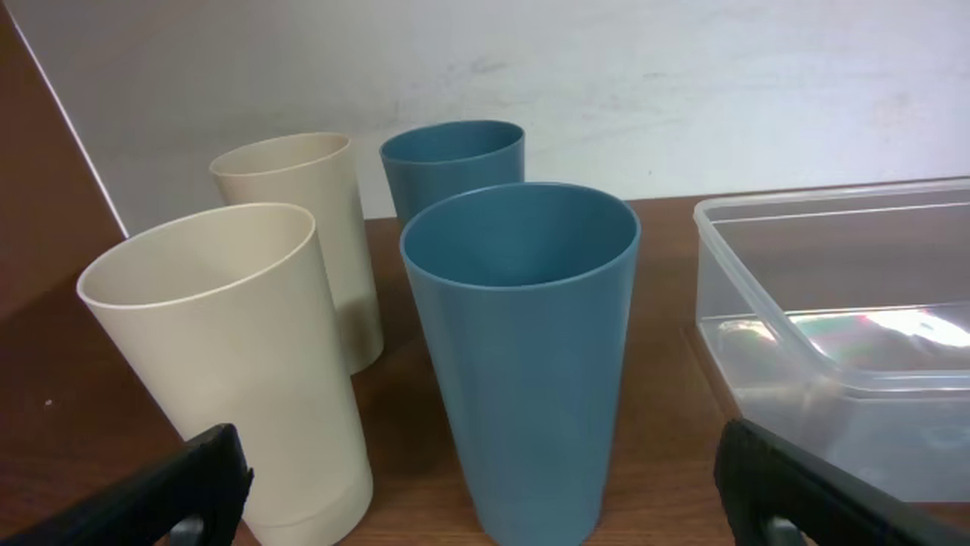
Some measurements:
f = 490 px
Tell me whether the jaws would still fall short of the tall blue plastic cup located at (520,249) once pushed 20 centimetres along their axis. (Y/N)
N
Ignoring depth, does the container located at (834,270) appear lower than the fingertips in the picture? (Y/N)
N.
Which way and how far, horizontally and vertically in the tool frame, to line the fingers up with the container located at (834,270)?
Aligning the claw with the container located at (834,270) in the end effector's frame takes 25.9 centimetres right and 8.5 centimetres down.
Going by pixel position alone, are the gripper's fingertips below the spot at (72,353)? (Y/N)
Y.
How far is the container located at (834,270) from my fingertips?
From the end effector fingertips to the container located at (834,270) it is 37.4 centimetres.
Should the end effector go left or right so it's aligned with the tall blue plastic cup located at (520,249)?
Relative to the gripper, the tall blue plastic cup located at (520,249) is on the right.
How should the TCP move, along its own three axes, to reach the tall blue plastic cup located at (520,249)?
The hand-frame displacement from the fingertips to the tall blue plastic cup located at (520,249) is 1.7 centimetres right, 2.3 centimetres down and 15.1 centimetres forward.
